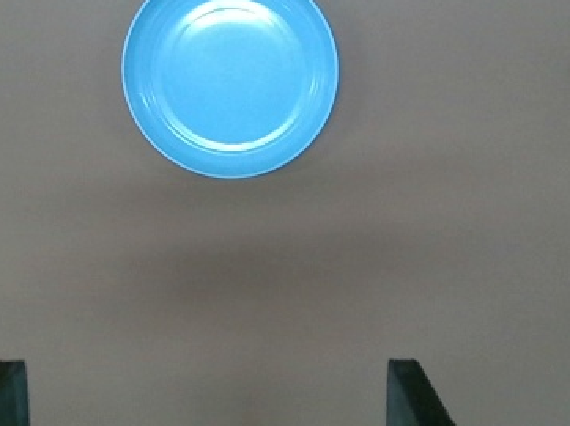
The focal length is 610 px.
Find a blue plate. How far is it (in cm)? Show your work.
Location: (230, 52)
Edges: (123, 69), (337, 69)
Size in pixels = 337 − 123 = 214 px
True size ≈ 19.7 cm
Depth = focal length × true size ÷ size in pixels = 610 × 19.7 ÷ 214 = 56.2 cm
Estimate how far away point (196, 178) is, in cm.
59.9
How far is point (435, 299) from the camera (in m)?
0.612
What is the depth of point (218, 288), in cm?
61.8
